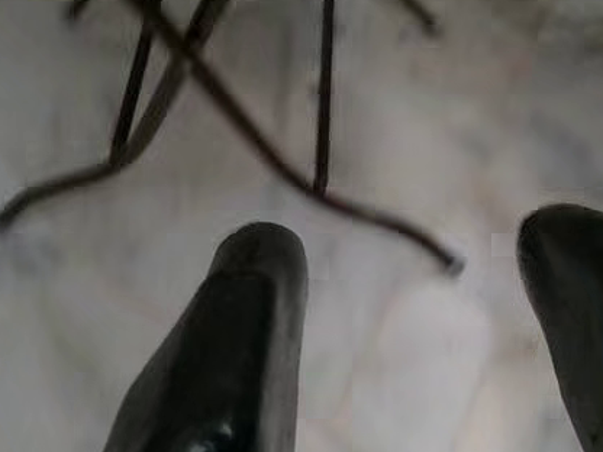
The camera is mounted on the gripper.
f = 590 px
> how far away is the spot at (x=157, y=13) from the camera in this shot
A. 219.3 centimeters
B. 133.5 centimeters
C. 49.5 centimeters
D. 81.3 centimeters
C.
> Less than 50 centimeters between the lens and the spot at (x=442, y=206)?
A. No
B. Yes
A.
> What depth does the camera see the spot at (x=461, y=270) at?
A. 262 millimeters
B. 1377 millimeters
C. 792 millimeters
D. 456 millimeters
C.
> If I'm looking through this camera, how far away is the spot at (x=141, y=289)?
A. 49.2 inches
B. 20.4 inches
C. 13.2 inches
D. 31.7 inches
D.
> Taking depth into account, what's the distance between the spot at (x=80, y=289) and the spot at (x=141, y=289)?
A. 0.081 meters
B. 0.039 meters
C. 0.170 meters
A.
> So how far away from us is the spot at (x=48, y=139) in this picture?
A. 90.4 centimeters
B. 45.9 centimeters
A.
